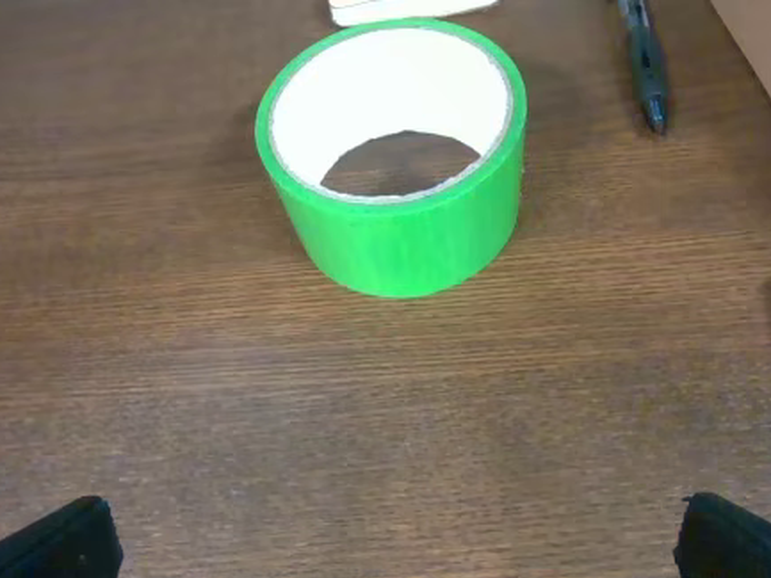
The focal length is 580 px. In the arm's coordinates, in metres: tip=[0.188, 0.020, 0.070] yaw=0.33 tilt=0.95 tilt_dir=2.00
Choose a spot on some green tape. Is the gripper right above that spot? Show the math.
Green tape: at (397, 246)
Where the gripper would land: (438, 568)
Gap right in the picture ≈ -0.009 m
Gap up in the picture ≈ 0.092 m
Picture right, in the arm's axes = (cos(yaw), sin(yaw)) = (cos(0.33), sin(0.33)) = (0.946, 0.324)
Picture up, in the arm's axes = (-sin(yaw), cos(yaw)) = (-0.324, 0.946)
Move = gap right × picture right + gap up × picture up = -0.009 × (0.946, 0.324) + 0.092 × (-0.324, 0.946) = (-0.038, 0.084) m
Target = tip + move = (0.188, 0.020) + (-0.038, 0.084) = (0.150, 0.104) m
Distance to move = √((-0.038)² + 0.084²) = 0.092 m
Lined up (within 0.02 m)? 0.092 ≥ 0.02, so no
